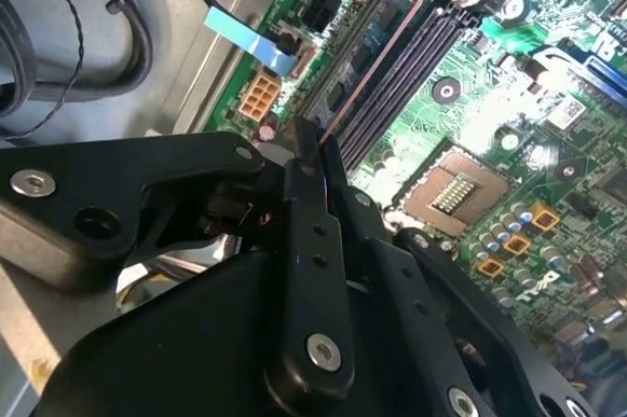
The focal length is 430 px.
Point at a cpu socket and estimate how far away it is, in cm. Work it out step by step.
Location: (457, 192)
Edge pixels: (429, 225), (480, 163)
Size in pixels = sqrt((480 - 429)^2 + (225 - 163)^2) = 80 px
True size ≈ 3.9 cm
Depth = focal length * true size / size in pixels = 430 * 3.9 / 80 = 21.0 cm
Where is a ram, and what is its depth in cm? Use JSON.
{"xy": [373, 63], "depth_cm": 16.8}
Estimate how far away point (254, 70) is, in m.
0.17
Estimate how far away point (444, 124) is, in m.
0.19
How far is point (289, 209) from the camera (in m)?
0.10
